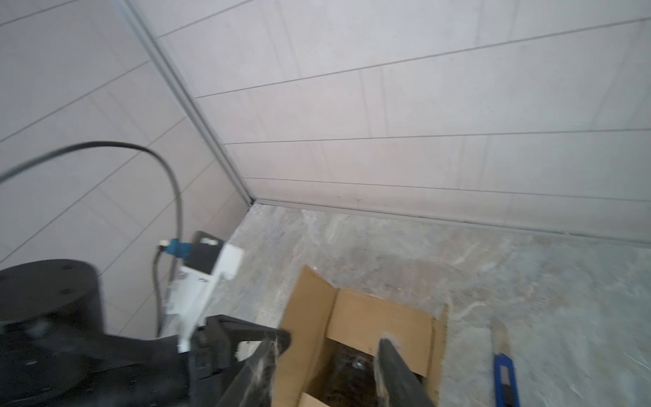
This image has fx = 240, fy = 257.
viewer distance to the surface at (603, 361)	13.4 inches
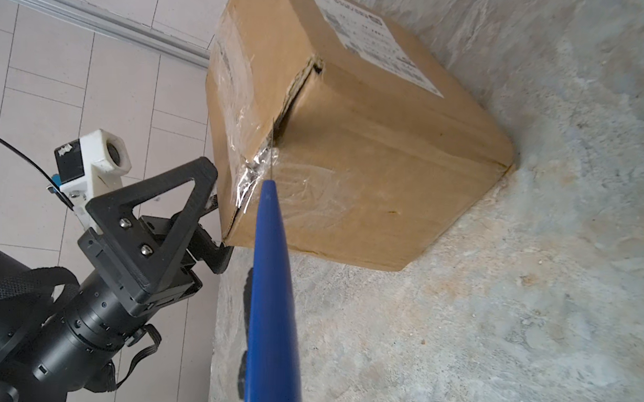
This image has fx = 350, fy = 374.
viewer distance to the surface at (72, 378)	9.2 inches
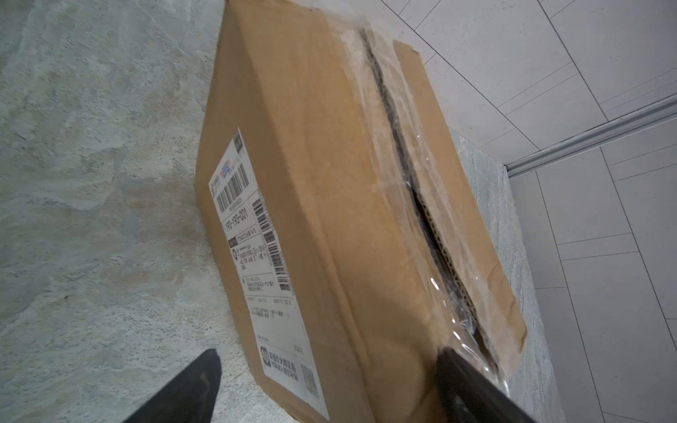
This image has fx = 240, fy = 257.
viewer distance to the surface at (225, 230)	6.2 inches
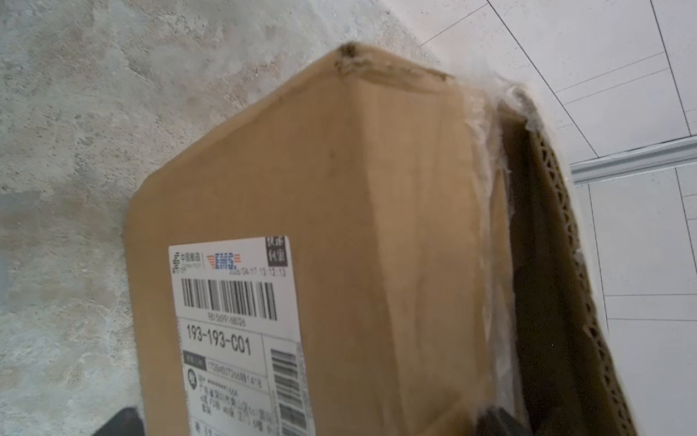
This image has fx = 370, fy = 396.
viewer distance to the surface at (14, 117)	6.1 inches
